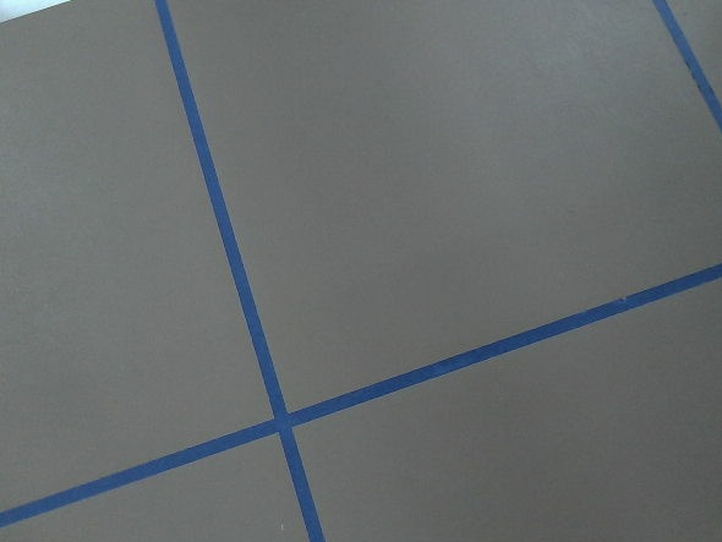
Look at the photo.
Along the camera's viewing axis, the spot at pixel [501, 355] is 0.418 metres out.
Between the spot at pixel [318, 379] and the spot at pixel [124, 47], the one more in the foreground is the spot at pixel [318, 379].
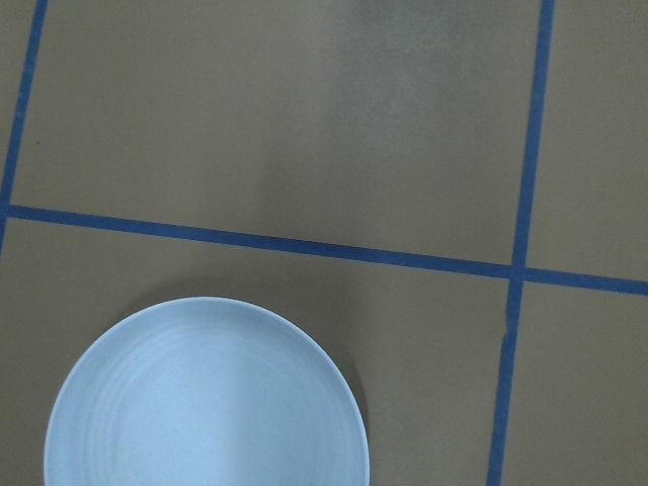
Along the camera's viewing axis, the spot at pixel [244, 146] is 0.361 metres out.
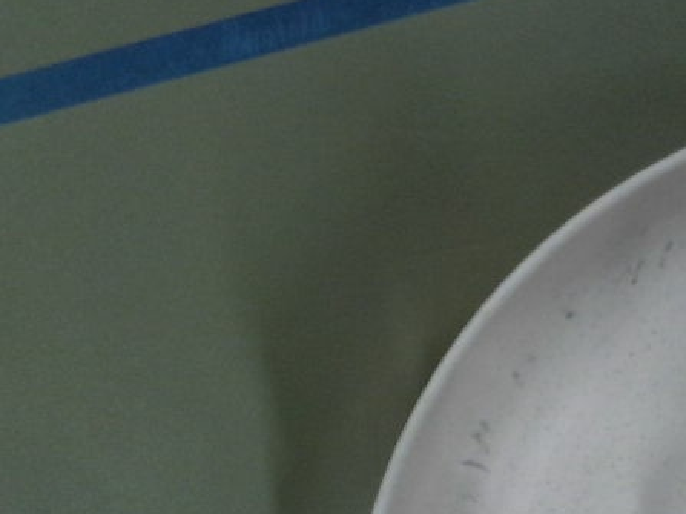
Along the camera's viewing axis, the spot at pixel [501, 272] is 0.167 metres out.
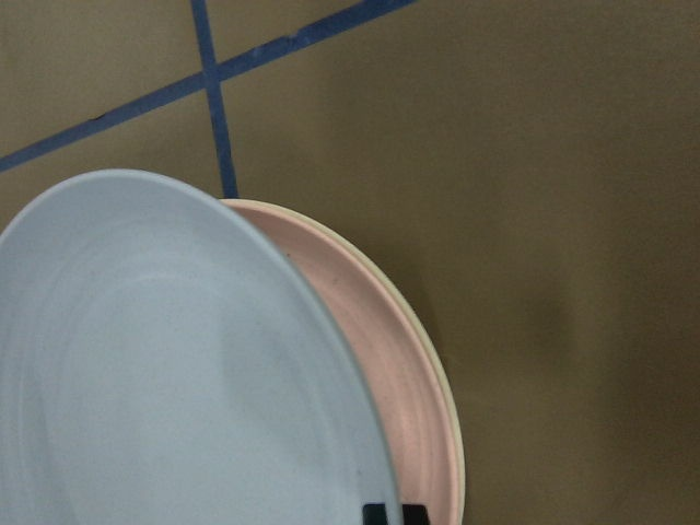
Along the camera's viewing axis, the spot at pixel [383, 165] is 0.234 metres out.
